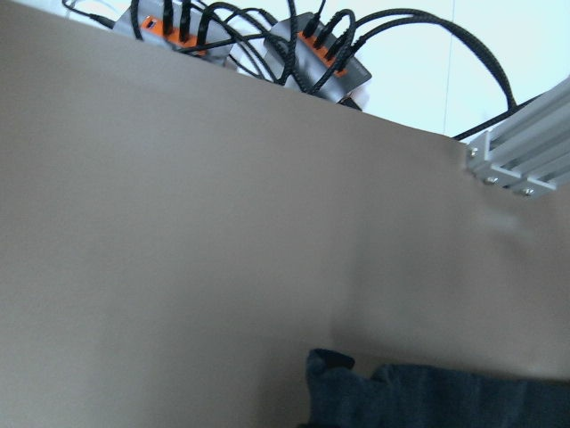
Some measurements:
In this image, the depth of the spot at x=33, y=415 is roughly 0.20 m.
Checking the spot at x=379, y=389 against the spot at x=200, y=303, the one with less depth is the spot at x=379, y=389.
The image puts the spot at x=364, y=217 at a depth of 0.27 m.
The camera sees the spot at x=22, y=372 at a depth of 0.20 m.
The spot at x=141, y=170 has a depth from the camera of 0.24 m.
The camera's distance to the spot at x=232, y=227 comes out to 0.24 m.
